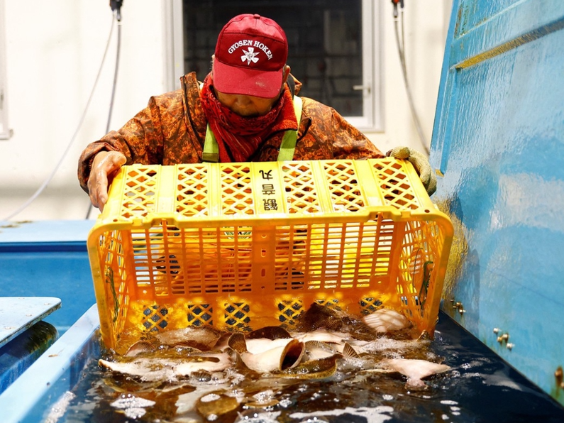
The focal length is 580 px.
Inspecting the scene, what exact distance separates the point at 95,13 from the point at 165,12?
0.53 metres

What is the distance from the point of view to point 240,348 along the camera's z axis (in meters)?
1.46

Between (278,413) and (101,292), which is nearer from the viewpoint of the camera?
(278,413)

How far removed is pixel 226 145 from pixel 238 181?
1.85ft

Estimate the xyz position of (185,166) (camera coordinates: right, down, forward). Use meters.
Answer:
(-0.27, -0.13, 1.61)

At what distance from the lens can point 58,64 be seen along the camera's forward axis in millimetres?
4313

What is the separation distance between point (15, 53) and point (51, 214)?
1256mm

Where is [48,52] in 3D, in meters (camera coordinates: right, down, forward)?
(-1.77, -1.21, 4.30)

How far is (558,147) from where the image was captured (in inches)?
43.8

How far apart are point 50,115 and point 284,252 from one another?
10.7 feet

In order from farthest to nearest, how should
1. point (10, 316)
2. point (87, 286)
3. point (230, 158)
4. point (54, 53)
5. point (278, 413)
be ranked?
point (54, 53) > point (87, 286) > point (230, 158) > point (10, 316) > point (278, 413)

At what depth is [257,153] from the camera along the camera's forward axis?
213 cm

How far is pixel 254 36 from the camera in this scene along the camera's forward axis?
1901 millimetres

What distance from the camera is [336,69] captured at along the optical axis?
493 cm

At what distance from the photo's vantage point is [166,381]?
1.33m

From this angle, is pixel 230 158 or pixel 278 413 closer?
pixel 278 413

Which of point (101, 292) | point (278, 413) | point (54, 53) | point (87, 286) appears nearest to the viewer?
point (278, 413)

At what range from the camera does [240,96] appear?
6.40 feet

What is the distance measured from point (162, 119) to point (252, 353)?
1054mm

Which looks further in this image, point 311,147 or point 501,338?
point 311,147

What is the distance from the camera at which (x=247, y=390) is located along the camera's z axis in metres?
1.27

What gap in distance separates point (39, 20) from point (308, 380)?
13.0ft

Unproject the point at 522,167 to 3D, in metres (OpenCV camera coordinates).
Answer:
(0.52, -0.09, 1.27)
